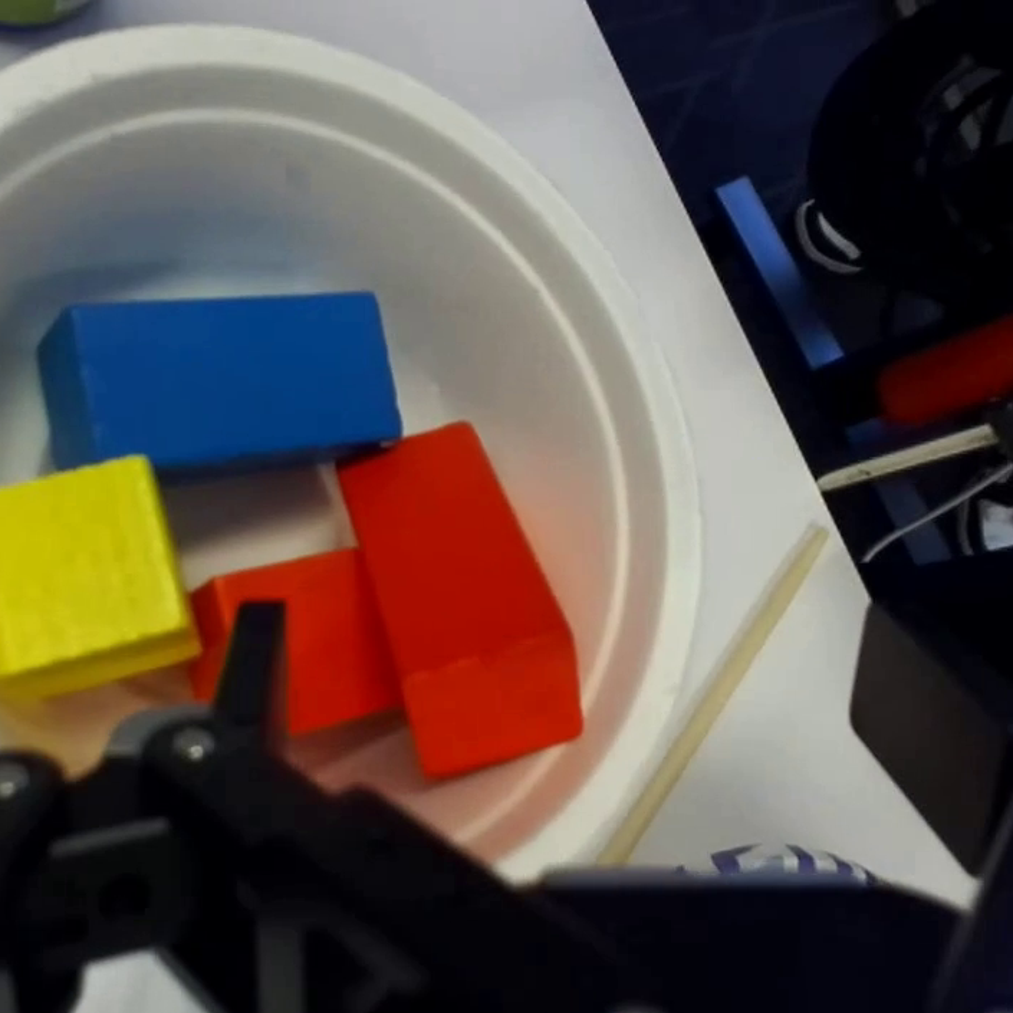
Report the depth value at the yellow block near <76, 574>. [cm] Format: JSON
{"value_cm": 16.4}
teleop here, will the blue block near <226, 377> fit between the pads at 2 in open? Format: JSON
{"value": true}
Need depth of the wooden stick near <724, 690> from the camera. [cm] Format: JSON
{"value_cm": 27.1}
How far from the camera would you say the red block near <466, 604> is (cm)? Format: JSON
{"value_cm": 18.2}
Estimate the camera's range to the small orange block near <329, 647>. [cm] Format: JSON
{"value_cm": 18.4}
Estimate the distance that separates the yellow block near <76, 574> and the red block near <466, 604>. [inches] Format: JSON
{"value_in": 2.6}
